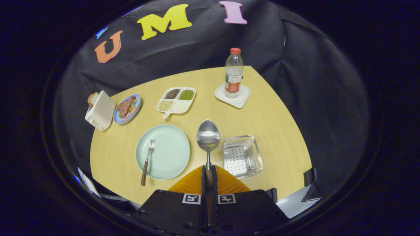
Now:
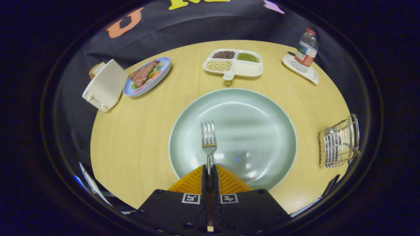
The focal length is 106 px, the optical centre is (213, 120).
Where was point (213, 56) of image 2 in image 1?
[165, 96]
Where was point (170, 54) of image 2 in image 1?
[144, 87]
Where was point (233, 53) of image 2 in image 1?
[178, 91]
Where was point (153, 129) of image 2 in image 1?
[131, 144]
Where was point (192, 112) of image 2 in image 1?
[145, 137]
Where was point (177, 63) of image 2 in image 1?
[146, 99]
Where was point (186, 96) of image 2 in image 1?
[146, 127]
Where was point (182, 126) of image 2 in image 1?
[141, 143]
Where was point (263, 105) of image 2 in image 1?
[178, 133]
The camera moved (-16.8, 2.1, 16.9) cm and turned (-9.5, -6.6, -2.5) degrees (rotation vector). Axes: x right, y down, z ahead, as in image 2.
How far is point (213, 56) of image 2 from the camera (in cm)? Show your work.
Same point in image 1: (165, 96)
Lens distortion: too large to triangulate
Depth by eye: about 28.4 cm
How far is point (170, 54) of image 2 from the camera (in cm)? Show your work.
Same point in image 1: (144, 87)
Lens distortion: too large to triangulate
Depth by eye: about 38.3 cm
